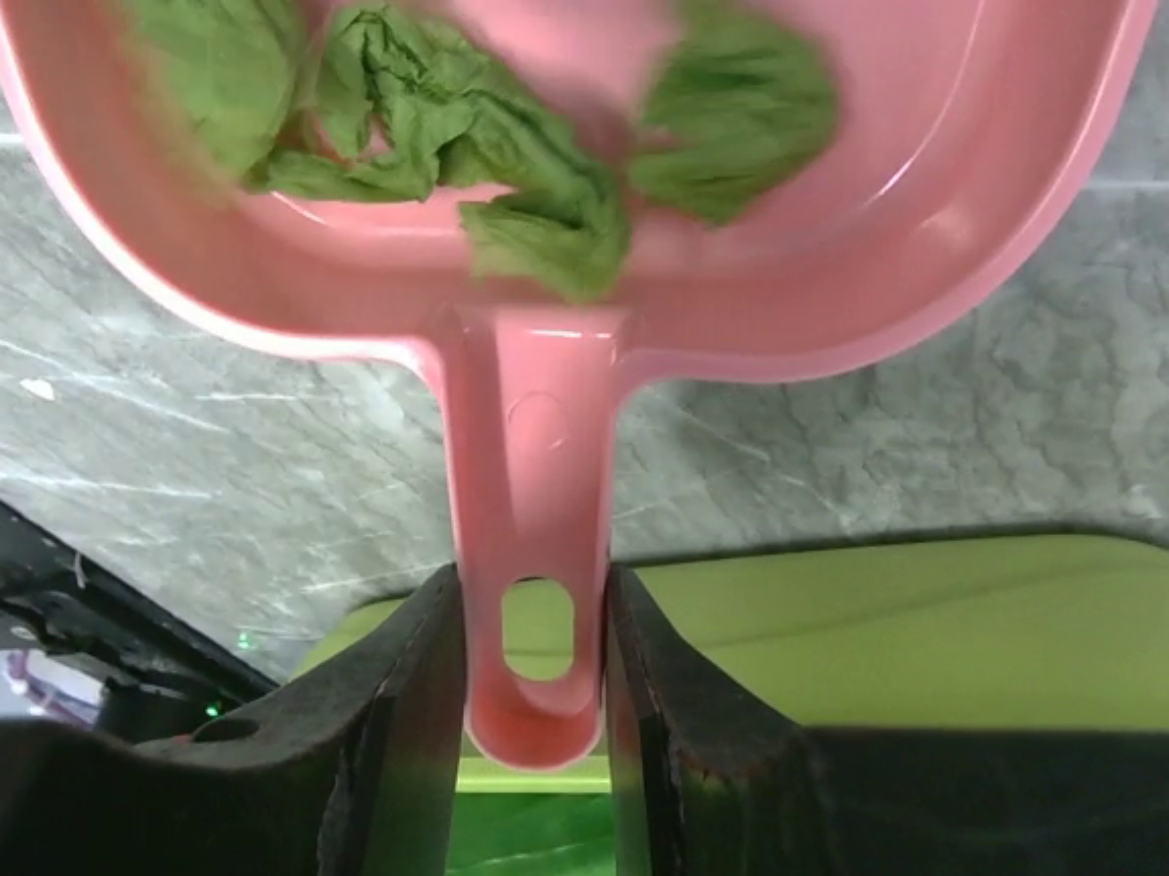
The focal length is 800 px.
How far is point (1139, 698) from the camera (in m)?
0.169
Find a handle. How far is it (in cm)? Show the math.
Location: (525, 387)
Edge pixels: (453, 532), (607, 541)
Size in the image = sqrt((607 - 453)^2 + (541 - 532)^2) = 154 px
Real size: about 2.5 cm
Distance from the camera = focal length * real size / size in the image = 800 * 2.5 / 154 = 13.0 cm
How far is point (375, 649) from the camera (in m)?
0.101
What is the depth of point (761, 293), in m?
0.128
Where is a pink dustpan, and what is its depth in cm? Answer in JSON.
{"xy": [982, 102], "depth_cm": 11.3}
